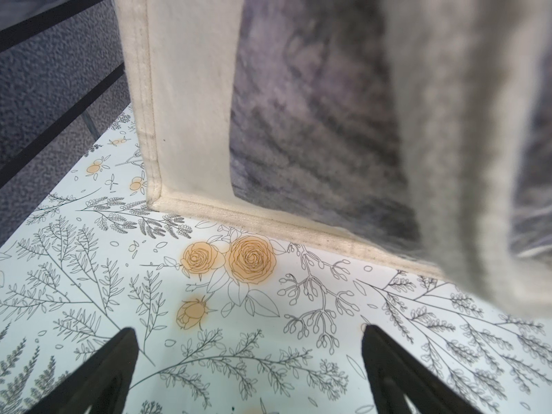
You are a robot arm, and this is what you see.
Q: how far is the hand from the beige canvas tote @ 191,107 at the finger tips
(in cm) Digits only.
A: 11
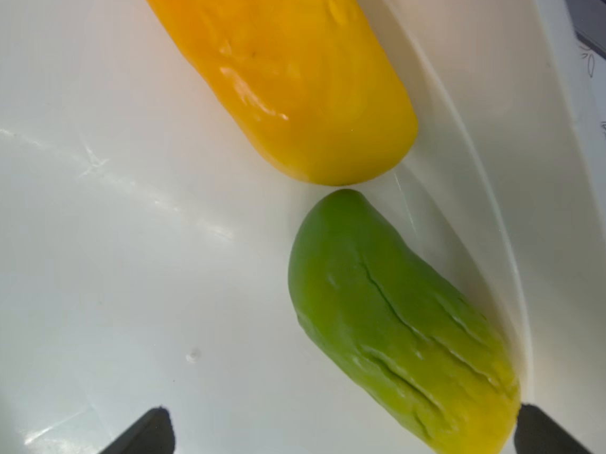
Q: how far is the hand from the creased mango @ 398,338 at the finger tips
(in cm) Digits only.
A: 3
